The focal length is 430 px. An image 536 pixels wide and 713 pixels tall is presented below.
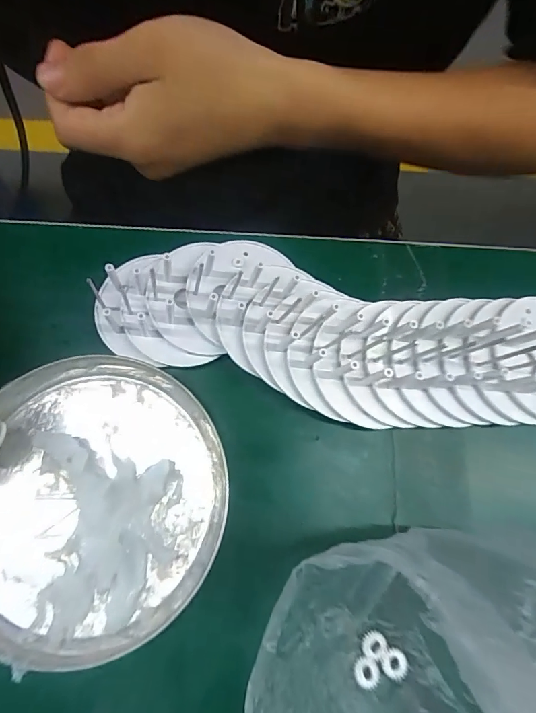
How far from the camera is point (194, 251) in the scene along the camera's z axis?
22.5 centimetres

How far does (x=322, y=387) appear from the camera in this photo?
20.1 cm

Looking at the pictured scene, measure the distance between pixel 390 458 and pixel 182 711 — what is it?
13.9cm

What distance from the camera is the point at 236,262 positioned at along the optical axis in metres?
0.23

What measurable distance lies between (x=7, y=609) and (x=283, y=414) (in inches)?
5.78

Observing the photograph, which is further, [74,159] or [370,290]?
[74,159]

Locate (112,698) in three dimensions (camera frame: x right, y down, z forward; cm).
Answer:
(-6.4, 14.1, 17.9)

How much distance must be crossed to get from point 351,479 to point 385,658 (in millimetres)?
71

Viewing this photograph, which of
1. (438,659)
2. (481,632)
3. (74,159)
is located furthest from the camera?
(74,159)

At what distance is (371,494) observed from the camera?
7.96 inches

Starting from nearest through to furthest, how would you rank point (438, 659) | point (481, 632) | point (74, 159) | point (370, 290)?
point (481, 632) → point (438, 659) → point (370, 290) → point (74, 159)

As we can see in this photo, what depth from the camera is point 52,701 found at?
0.18 metres

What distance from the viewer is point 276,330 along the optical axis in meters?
0.21

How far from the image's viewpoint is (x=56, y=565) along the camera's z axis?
19.1cm

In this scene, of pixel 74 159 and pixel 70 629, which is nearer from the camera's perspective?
pixel 70 629

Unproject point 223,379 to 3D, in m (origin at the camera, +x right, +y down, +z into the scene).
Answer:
(-0.023, 0.012, 0.219)

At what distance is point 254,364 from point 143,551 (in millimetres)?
97

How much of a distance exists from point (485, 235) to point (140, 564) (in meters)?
1.07

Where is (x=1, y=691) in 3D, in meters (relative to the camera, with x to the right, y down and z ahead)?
(-0.109, 0.137, 0.178)

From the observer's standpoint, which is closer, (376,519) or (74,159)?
(376,519)

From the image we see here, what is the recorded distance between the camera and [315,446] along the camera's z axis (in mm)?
210

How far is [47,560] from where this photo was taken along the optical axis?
7.56 inches

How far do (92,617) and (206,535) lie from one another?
57 millimetres
